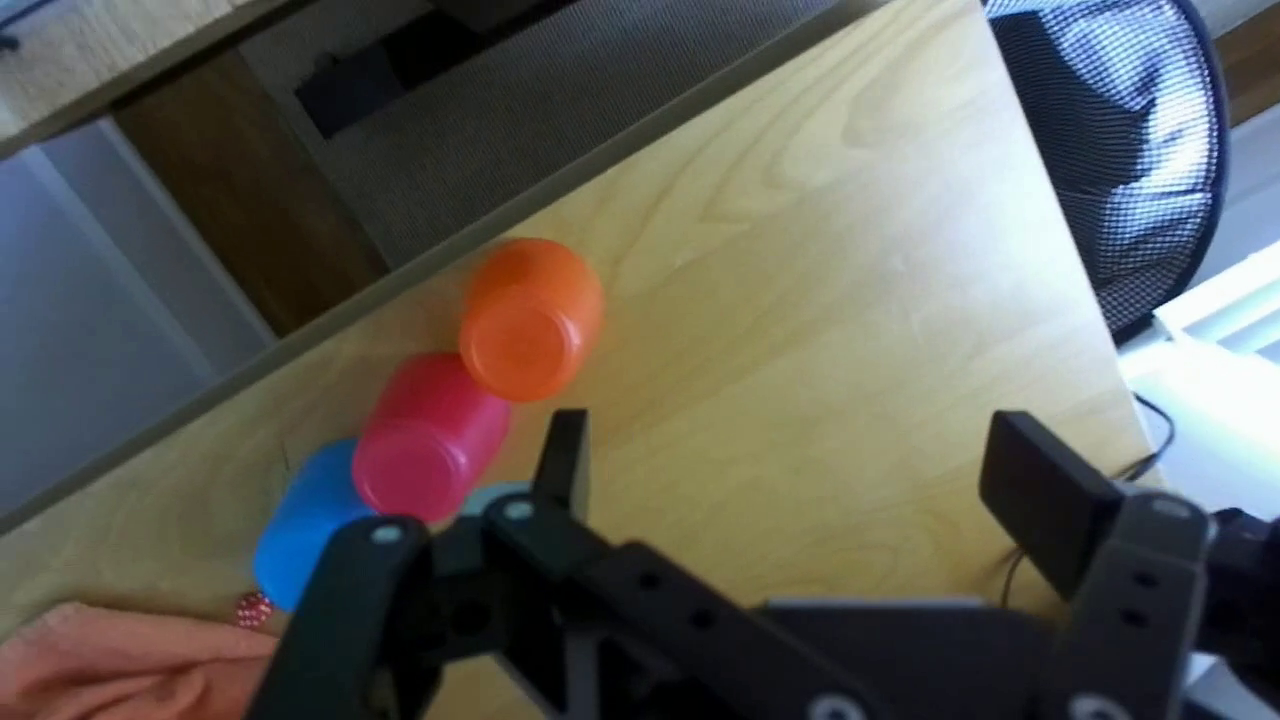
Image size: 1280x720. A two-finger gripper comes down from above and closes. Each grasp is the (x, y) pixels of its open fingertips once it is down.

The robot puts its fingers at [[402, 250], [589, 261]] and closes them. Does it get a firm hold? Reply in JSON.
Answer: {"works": false, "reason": "slips"}

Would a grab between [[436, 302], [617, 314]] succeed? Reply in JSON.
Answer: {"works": true}

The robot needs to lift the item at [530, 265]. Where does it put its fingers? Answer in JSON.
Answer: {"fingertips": [[447, 286], [606, 348]]}

